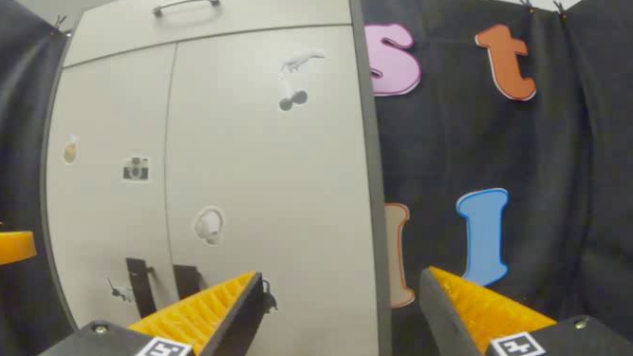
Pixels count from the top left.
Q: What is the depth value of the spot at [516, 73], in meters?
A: 0.675
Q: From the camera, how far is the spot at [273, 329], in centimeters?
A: 33.5
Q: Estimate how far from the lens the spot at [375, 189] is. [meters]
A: 0.340
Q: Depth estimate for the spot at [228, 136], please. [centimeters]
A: 35.0
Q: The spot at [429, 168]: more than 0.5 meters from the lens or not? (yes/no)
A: yes
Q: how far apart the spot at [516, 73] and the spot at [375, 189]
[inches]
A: 27.2
